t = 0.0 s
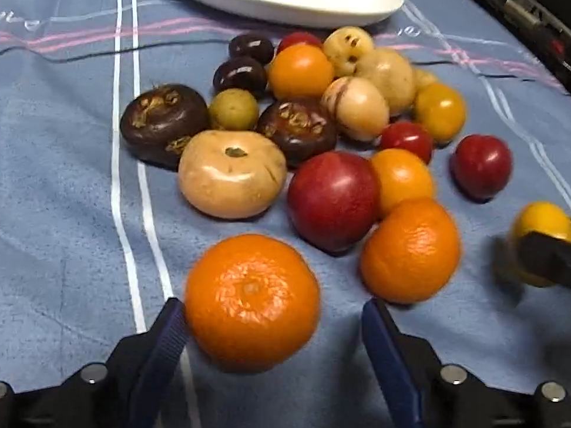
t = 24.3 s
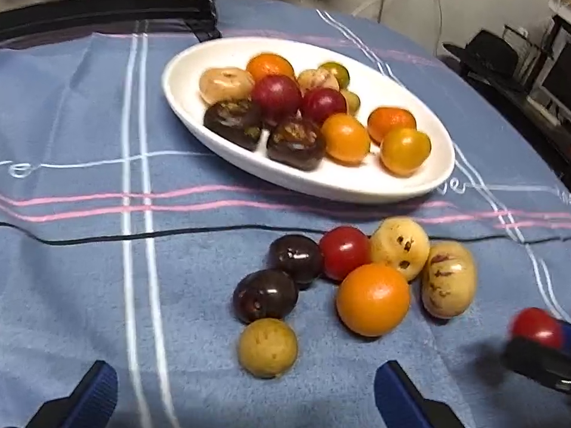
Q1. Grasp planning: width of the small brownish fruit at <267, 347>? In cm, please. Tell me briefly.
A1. Around 2.7 cm across.

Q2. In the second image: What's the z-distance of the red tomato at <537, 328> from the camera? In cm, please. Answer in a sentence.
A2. It's about 13.4 cm away.

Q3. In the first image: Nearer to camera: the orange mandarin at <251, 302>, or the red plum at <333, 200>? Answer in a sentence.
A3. The orange mandarin is closest.

